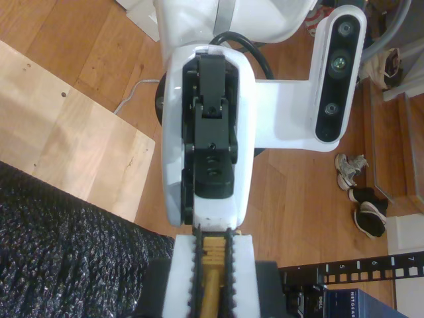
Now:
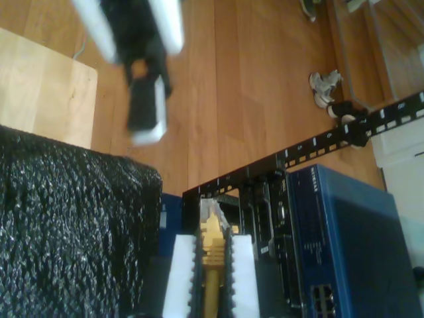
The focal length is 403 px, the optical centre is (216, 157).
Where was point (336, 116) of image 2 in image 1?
[356, 201]
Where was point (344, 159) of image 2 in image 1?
[358, 246]
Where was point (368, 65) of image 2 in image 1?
[394, 156]
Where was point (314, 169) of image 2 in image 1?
[354, 294]
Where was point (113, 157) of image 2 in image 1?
[159, 236]
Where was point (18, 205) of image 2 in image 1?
[69, 277]
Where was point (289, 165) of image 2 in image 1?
[328, 281]
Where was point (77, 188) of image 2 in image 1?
[123, 266]
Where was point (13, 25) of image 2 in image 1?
[72, 65]
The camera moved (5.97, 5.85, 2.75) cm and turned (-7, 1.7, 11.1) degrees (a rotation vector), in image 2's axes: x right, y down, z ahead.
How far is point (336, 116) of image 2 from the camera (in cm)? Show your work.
Same point in image 1: (356, 201)
Lens distortion: small
With the camera's turn undone = (356, 201) rotated by (7, -1.7, -11.1) degrees = (344, 125)
Shift in y = 125 - 116 = 9 px, too small to triangulate
Depth by eye ≈ 288.9 cm
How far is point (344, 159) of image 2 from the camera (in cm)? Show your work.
Same point in image 1: (358, 246)
Lens distortion: small
With the camera's turn undone = (358, 246) rotated by (7, -1.7, -11.1) degrees = (352, 168)
Shift in y = 168 - 159 = 9 px, too small to triangulate
Depth by eye ≈ 273.7 cm
